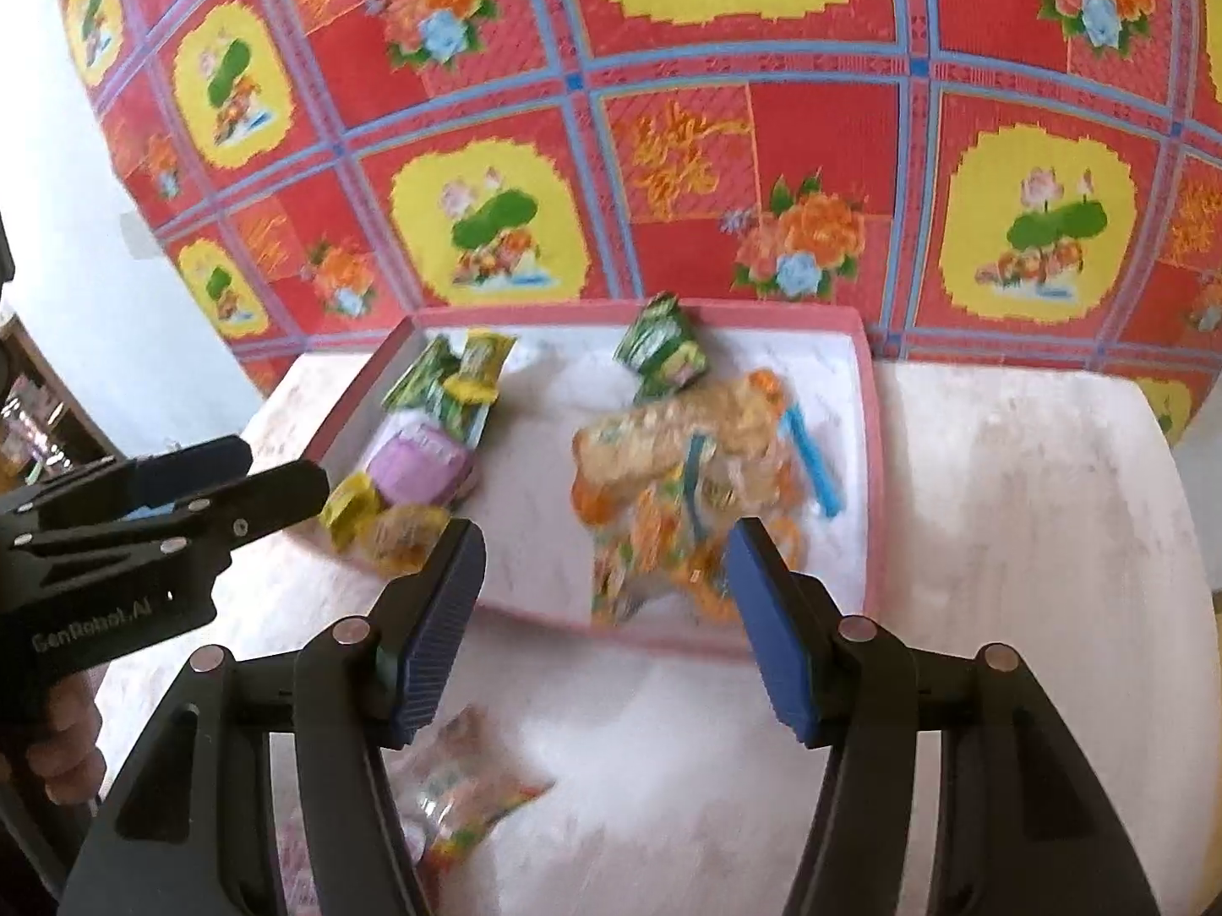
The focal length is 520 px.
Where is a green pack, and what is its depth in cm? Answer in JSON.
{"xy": [662, 346], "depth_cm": 23.8}
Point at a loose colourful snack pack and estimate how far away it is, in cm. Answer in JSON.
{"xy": [464, 790], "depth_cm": 14.8}
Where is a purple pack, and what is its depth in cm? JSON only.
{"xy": [421, 466], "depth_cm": 24.7}
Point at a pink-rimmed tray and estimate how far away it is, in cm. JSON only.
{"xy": [872, 469], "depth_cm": 18.5}
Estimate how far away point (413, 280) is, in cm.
31.2
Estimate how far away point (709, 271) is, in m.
0.26
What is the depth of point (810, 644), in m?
0.07
